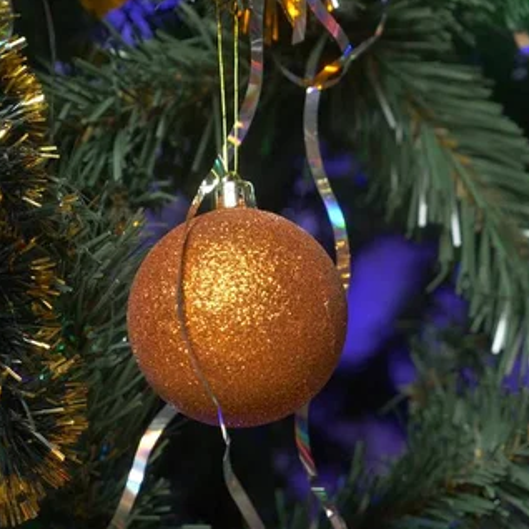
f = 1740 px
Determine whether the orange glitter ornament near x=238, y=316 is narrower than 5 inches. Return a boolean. True
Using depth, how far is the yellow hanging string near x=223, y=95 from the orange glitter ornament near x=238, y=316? 3.3 inches
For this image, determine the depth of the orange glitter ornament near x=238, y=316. 18.5 inches
